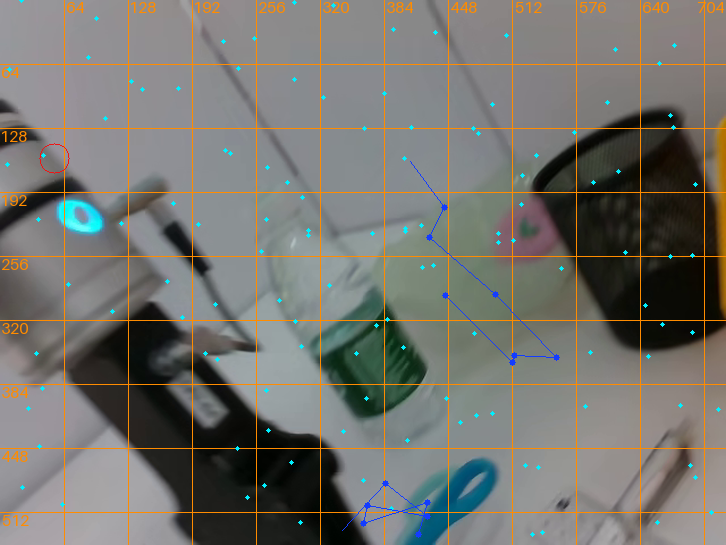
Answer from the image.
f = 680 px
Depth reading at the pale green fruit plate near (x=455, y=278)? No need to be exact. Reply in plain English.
60 cm from the camera.
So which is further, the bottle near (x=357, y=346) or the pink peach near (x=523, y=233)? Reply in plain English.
The pink peach is more distant.
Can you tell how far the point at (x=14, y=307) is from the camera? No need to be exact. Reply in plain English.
The point at (x=14, y=307) sits about 25 cm away.
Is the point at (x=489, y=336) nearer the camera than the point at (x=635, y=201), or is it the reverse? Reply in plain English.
The point at (x=635, y=201) sits closer.
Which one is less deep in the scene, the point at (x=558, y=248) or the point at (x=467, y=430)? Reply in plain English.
Looks like the point at (x=467, y=430).
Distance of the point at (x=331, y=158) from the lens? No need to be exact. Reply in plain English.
The camera is 92 cm from the point at (x=331, y=158).
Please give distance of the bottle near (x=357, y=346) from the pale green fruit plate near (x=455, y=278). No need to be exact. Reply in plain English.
About 20 cm apart.
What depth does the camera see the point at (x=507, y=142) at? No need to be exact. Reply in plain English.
68 cm, roughly.
